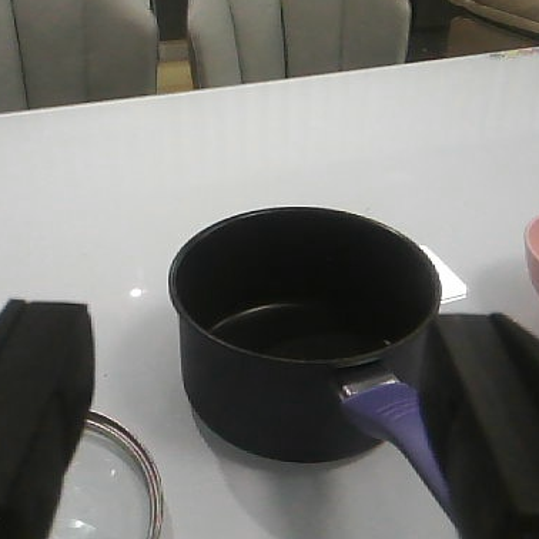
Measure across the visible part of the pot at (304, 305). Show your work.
Real span ≈ 17.2 cm
Edges: (301, 208), (312, 461)
Span in pixels = √((312 - 301)² + (461 - 208)²) = 253 px
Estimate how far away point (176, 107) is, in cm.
92.8
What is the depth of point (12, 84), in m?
1.352
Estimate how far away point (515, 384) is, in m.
0.093
